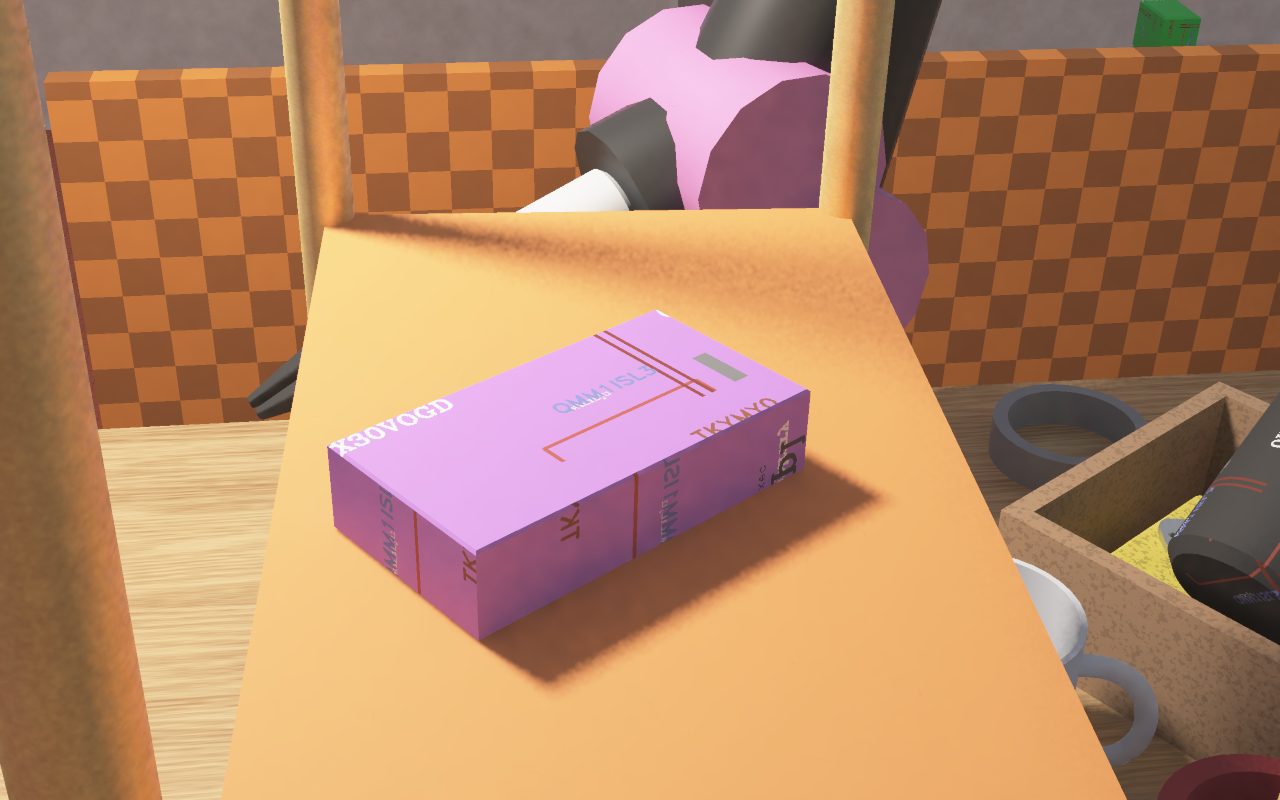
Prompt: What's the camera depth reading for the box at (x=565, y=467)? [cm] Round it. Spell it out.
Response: forty-one centimetres

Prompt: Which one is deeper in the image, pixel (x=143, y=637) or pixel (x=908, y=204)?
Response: pixel (x=908, y=204)

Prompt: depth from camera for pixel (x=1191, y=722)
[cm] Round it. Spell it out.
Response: seventy-six centimetres

